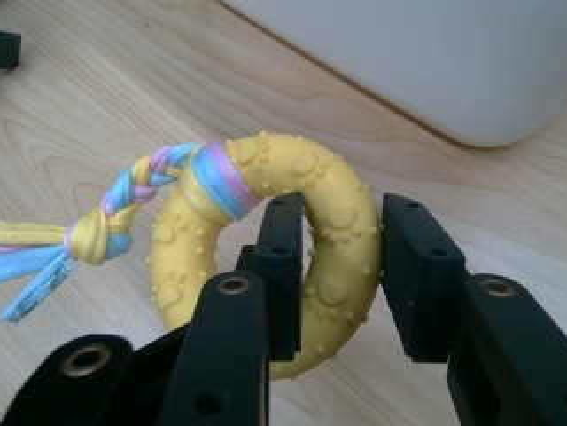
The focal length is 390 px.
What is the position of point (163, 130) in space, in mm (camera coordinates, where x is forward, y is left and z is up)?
(228, 69, 48)

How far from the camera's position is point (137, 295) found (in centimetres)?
19.0

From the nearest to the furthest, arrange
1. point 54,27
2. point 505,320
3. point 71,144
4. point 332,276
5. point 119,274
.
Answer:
point 505,320 → point 332,276 → point 119,274 → point 71,144 → point 54,27

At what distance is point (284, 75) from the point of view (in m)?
0.231

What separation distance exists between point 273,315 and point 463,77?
128mm

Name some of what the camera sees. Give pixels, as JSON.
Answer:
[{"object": "yellow ring toy", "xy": [335, 220]}]

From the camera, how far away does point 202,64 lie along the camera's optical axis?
0.803ft

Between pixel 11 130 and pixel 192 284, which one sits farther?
pixel 11 130

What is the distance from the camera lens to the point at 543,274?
164 millimetres

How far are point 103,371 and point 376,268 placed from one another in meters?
0.066

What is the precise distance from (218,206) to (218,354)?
0.207 feet

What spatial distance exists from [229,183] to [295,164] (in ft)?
0.066

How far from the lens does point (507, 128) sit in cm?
16.5

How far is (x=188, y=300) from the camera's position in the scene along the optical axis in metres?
0.107

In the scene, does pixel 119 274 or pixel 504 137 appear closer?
pixel 504 137

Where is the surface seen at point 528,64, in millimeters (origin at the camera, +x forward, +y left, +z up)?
(131, -88, 53)

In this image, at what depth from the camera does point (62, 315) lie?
0.191 metres

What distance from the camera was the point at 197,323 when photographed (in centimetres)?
6.4
